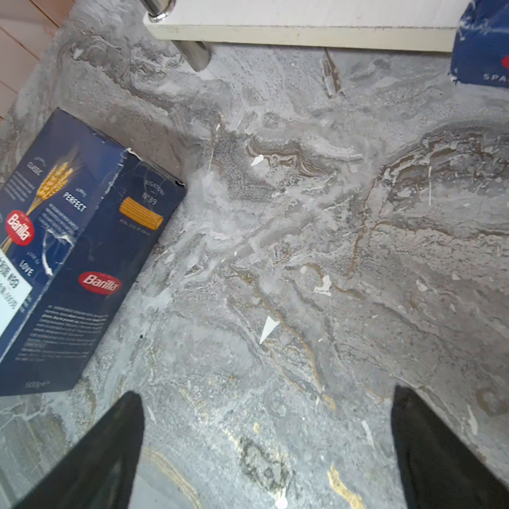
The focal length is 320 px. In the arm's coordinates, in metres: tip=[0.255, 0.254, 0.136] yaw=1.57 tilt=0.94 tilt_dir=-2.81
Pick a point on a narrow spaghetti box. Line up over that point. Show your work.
Narrow spaghetti box: pixel (36, 280)
Going straight down, the gripper lands at: (343, 387)
Offset right in the image ≈ -0.197 m
Offset up in the image ≈ 0.067 m
Image right, in the arm's axes = (cos(yaw), sin(yaw)) = (cos(1.57), sin(1.57)) = (0.001, 1.000)
Image up, in the arm's axes = (-sin(yaw), cos(yaw)) = (-1.000, 0.001)
Move = offset right · image right + offset up · image up = -0.197 · (0.001, 1.000) + 0.067 · (-1.000, 0.001) = (-0.067, -0.197) m
Target = tip + move = (0.255, 0.254) + (-0.067, -0.197) = (0.188, 0.057) m
Distance to move = √((-0.067)² + (-0.197)²) = 0.208 m
Lined up before moving (within 0.02 m)? 0.208 ≥ 0.02, so no
